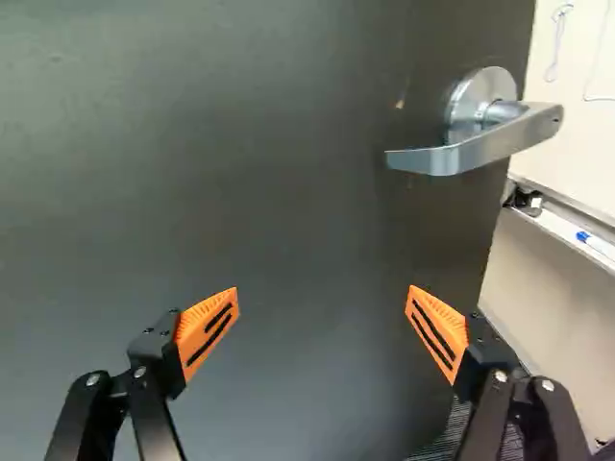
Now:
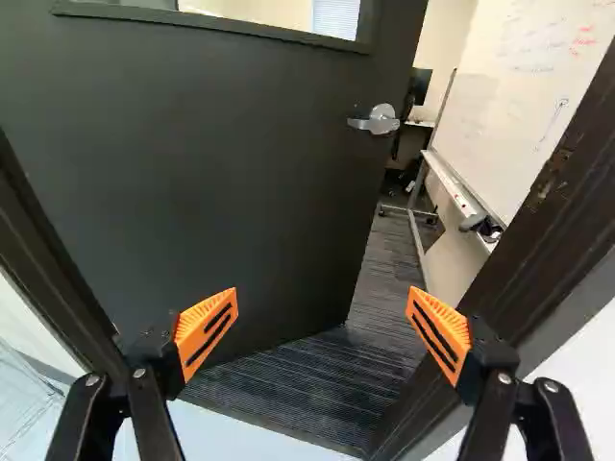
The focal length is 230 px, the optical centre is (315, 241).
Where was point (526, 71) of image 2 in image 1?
out of view
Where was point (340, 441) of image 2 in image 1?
out of view
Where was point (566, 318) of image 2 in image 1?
out of view
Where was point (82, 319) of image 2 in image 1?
out of view
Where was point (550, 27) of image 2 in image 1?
out of view
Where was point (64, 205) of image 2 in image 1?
out of view
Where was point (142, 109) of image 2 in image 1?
out of view
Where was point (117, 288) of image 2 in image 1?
out of view
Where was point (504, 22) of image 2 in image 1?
out of view
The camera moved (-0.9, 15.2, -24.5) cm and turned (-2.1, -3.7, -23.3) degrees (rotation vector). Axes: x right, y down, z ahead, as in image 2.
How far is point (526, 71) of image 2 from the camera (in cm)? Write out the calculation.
In image 1: out of view, so can't triangulate
Estimated depth ≈ 87.2 cm
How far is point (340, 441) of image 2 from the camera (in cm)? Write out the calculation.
In image 1: out of view, so can't triangulate
Estimated depth ≈ 87.3 cm
